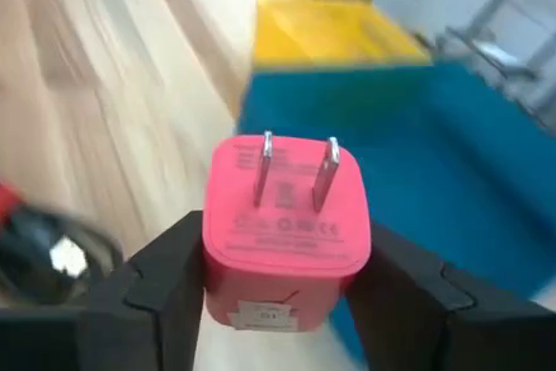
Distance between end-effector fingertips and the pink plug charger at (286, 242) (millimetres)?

Roughly 28 millimeters.

